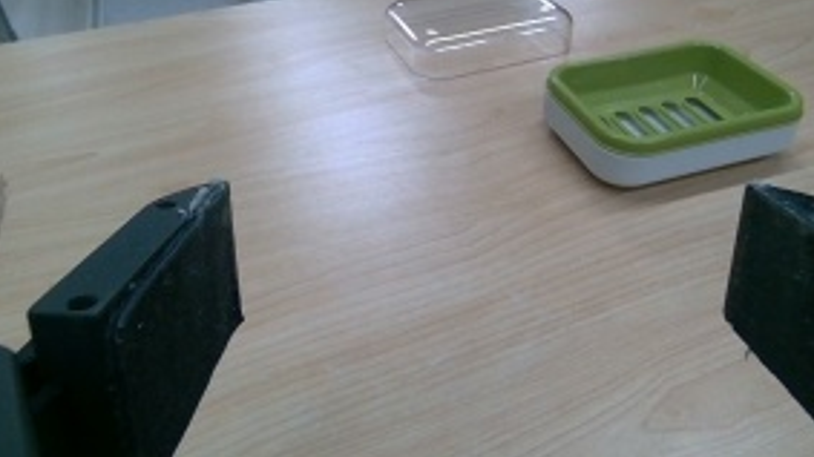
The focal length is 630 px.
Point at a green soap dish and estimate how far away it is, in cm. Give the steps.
Position in the image: (668, 113)
Edges: (557, 133), (795, 90)
Size in pixels = √((795 - 557)² + (133 - 90)²) = 242 px
True size ≈ 13.6 cm
Depth = focal length × true size / size in pixels = 630 × 13.6 / 242 = 35.4 cm
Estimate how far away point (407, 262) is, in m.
0.307
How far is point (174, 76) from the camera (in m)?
0.460
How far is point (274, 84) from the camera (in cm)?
44.4
